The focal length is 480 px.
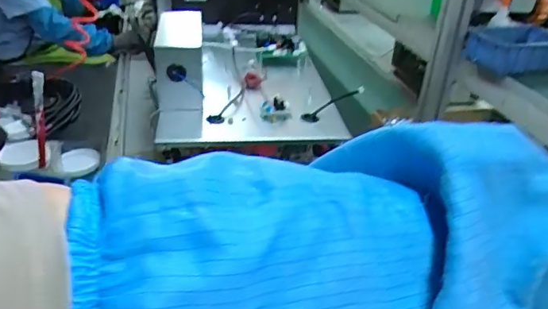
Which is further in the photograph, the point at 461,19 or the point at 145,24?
the point at 145,24

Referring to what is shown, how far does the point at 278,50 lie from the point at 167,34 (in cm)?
24.6

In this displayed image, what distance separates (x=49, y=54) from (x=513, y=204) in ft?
7.033

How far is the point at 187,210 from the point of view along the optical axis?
186mm

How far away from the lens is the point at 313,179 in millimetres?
216

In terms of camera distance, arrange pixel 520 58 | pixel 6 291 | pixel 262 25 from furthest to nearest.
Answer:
pixel 262 25, pixel 520 58, pixel 6 291

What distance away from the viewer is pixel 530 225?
0.240 meters

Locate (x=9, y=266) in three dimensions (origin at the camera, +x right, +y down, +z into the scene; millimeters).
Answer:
(-87, 37, 160)

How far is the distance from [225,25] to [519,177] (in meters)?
1.045

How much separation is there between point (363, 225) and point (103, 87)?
1.627m

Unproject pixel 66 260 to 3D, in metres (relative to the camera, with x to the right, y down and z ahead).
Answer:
(-0.071, 0.036, 0.166)

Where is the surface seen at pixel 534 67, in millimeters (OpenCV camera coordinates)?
(428, -143, 793)

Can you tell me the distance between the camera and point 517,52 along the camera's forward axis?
2.545 ft

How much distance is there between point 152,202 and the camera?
7.24 inches

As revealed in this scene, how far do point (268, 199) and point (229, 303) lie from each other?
0.045 meters

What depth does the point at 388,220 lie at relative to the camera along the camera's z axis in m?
0.224

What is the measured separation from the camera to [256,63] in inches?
39.90

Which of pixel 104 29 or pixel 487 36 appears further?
pixel 104 29

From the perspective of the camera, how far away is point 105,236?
17.7 centimetres

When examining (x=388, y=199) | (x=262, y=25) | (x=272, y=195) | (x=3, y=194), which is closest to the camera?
(x=3, y=194)

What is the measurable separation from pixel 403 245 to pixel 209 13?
1080mm

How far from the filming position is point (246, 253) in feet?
0.614

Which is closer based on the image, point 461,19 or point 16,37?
point 461,19
